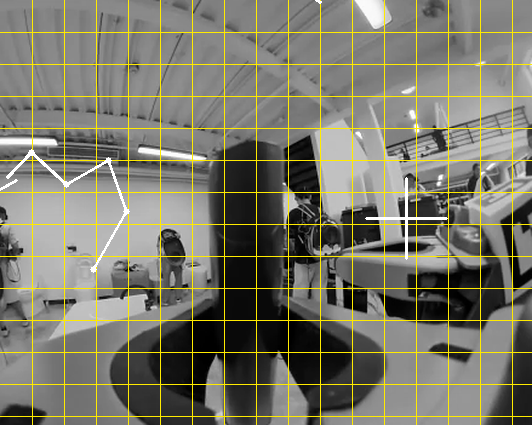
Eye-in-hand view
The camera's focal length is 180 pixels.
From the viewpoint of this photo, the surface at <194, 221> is 4.06 m away.
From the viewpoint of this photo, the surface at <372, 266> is 0.13 m away.
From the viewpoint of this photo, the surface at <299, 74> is 1.80 m away.
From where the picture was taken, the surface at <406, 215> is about 1.95 m away.
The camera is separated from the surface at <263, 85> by 2.02 m.
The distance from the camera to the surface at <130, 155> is 2.98 m.
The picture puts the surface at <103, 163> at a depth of 2.47 m.
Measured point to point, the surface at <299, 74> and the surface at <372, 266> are 2.35 m apart.
